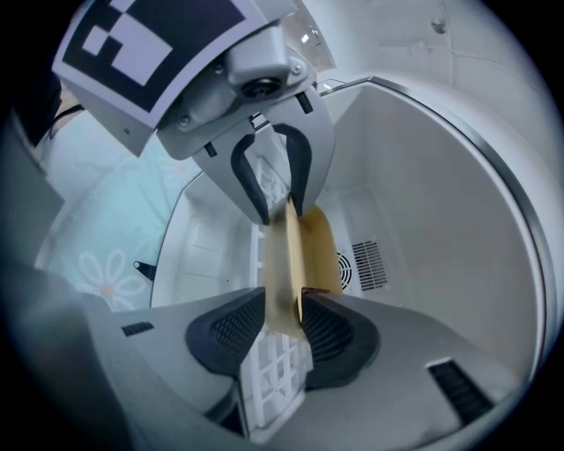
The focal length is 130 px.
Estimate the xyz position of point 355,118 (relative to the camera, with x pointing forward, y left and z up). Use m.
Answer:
(0.151, -0.107, 0.154)

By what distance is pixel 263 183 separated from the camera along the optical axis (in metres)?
0.20

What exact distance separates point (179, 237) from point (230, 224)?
0.15 m

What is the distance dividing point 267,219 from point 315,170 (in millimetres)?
65

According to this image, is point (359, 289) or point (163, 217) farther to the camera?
point (163, 217)

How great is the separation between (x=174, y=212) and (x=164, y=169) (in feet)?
0.48

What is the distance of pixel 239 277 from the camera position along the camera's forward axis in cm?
34.3

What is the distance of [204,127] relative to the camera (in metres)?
0.07

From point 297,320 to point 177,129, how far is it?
0.17 meters

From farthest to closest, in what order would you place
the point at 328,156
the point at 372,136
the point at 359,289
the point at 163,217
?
the point at 163,217 > the point at 359,289 > the point at 372,136 > the point at 328,156

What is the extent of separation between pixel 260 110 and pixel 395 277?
0.951 feet

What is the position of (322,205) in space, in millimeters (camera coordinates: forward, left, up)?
(304, -94, 41)

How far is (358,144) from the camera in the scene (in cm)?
18.8

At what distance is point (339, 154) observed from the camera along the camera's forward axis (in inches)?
8.27

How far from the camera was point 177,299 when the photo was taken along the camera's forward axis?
194mm

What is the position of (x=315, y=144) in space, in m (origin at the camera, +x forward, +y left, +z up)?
(0.087, -0.023, 0.058)

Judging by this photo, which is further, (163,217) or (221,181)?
(163,217)

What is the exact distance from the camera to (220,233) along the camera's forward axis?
0.34 m

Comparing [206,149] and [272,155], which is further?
[272,155]

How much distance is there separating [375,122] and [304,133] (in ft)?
0.47

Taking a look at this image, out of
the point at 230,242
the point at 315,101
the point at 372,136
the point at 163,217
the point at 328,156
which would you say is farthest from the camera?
the point at 230,242

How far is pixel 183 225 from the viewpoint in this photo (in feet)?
0.84

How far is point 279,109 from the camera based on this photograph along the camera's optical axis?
0.226ft
